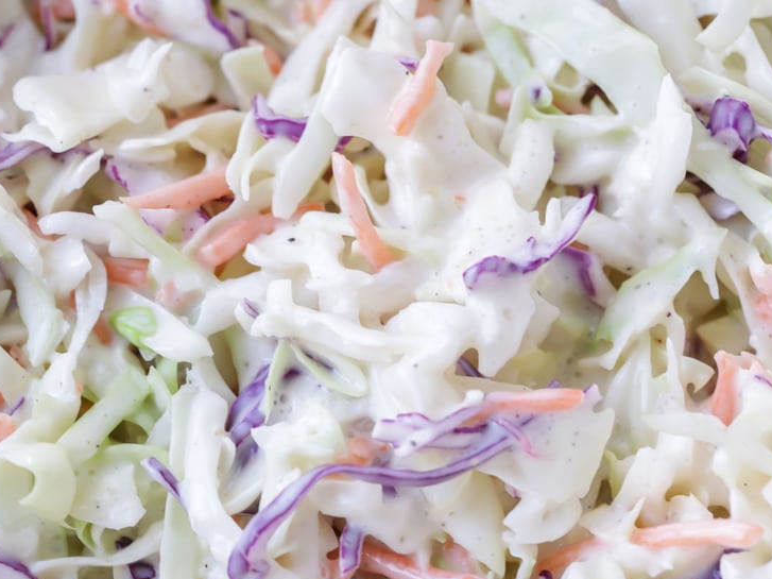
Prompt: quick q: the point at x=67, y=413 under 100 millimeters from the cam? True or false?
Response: False.

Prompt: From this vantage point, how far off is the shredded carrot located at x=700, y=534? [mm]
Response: Depth: 231 millimeters.

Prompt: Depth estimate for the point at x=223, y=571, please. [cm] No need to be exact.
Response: 24 centimeters, roughly.

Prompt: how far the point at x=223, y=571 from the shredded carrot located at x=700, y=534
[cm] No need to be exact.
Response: Just about 6 centimeters.

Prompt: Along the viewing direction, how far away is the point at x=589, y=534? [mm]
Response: About 242 millimeters from the camera.

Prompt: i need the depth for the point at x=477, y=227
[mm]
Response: 246 millimeters from the camera.

